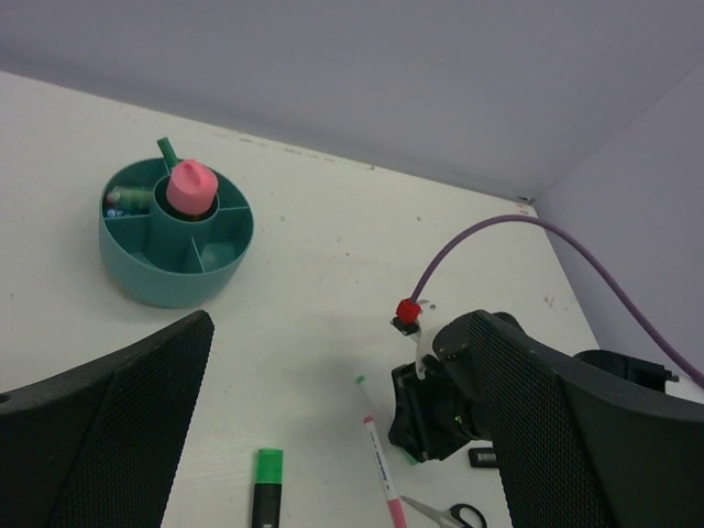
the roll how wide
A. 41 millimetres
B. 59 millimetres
A.
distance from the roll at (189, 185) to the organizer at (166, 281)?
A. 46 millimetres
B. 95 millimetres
B.
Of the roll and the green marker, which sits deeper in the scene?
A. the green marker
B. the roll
A.
